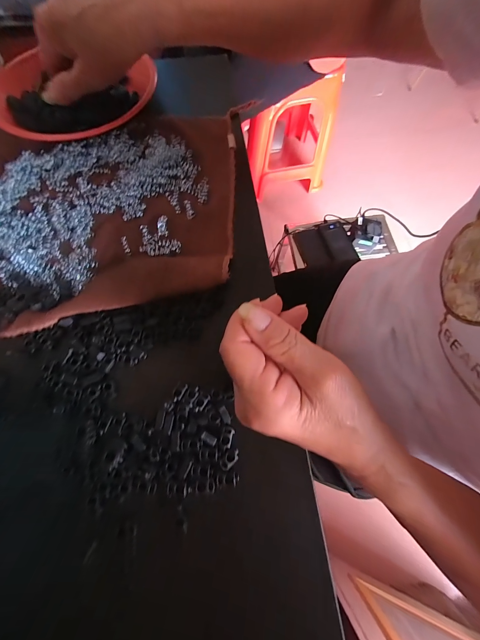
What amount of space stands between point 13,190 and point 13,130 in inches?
2.67

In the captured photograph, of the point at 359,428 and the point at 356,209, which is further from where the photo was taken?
the point at 356,209

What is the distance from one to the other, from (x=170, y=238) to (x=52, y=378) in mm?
155

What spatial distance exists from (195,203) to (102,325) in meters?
0.152

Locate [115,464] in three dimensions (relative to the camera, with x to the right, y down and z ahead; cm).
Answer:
(-8.8, 10.0, 19.0)

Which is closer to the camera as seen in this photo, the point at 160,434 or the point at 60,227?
the point at 160,434

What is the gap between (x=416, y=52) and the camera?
0.204 meters

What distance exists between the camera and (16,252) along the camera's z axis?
22.7 centimetres

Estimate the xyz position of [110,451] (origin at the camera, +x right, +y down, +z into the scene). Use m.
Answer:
(-0.093, 0.092, 0.191)

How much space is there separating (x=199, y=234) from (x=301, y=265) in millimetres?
542

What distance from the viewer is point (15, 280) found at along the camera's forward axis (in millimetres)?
220

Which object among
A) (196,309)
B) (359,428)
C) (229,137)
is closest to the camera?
(359,428)

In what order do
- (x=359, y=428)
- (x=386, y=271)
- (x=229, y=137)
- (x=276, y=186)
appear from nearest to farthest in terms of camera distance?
(x=359, y=428)
(x=229, y=137)
(x=386, y=271)
(x=276, y=186)

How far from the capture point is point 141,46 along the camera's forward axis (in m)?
0.206

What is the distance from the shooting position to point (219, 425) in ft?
0.656

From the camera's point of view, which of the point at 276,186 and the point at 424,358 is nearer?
the point at 424,358

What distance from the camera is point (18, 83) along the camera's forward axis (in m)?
0.272

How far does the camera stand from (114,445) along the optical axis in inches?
7.58

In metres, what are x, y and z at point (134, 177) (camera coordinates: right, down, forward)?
(-0.112, -0.152, 0.249)

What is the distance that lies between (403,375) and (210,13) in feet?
1.240

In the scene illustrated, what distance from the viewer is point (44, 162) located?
247 millimetres

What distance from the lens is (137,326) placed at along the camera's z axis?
0.215 metres

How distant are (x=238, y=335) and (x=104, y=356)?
0.125 m
